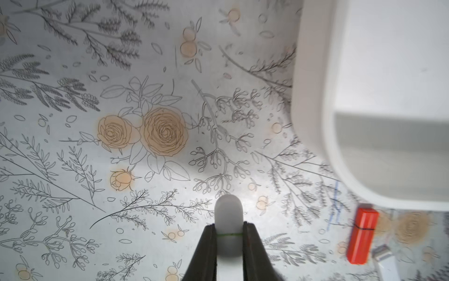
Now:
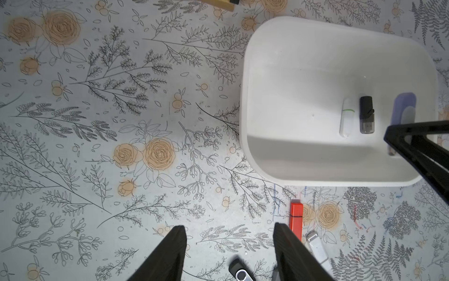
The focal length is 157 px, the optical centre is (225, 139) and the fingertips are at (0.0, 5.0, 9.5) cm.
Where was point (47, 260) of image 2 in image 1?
[37, 261]
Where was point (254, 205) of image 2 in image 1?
[302, 209]
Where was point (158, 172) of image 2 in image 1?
[164, 159]
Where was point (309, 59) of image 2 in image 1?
out of view
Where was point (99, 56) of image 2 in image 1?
out of view
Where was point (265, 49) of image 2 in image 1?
out of view
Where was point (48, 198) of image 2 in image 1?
[21, 190]
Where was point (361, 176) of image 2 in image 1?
out of view
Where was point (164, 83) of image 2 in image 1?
[165, 9]
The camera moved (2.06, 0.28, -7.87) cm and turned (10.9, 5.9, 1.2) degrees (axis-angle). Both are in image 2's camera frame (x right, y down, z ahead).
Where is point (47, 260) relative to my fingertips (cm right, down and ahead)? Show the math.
In image 1: (37, 261)
Lens distortion: small
Without the rotation = (37, 261) rotated by (-10.9, -5.9, -1.2) degrees = (-57, 354)
Disparity in x = -57 - 47 = -104 px
Pixels from centre = -57 - 225 = -282 px
Depth = (focal length * move right - pixels from centre * move ahead) / disparity = (157 * 2.06 - (-282) * (-7.87)) / (-104) = (323.42 - 2219.34) / (-104) = -1895.92 / (-104) = 18.2 cm
Right of the camera: about -20.7 cm
Down from the camera: about 13.1 cm
Offset = (right, down, depth) - fingertips = (-20.7, 13.1, 18.2) - (0.0, 5.0, 9.5) = (-20.7, 8.1, 8.7) cm
Between the fingers? no
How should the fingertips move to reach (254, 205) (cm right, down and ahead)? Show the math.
In image 1: (302, 209)
Lens distortion: small
Without the rotation = (302, 209) rotated by (-10.9, -5.9, -1.2) degrees = (292, 242)
Disparity in x = 292 - 254 = 38 px
Pixels from centre = 292 - 225 = 67 px
Depth = (focal length * move right - pixels from centre * move ahead) / disparity = (157 * 2.06 - 67 * (-7.87)) / 38 = (323.42 - (-527.29)) / 38 = 850.71 / 38 = 22.4 cm
Right of the camera: about 4.1 cm
Down from the camera: about 8.7 cm
Offset = (right, down, depth) - fingertips = (4.1, 8.7, 22.4) - (0.0, 5.0, 9.5) = (4.1, 3.7, 12.9) cm
Between the fingers? no
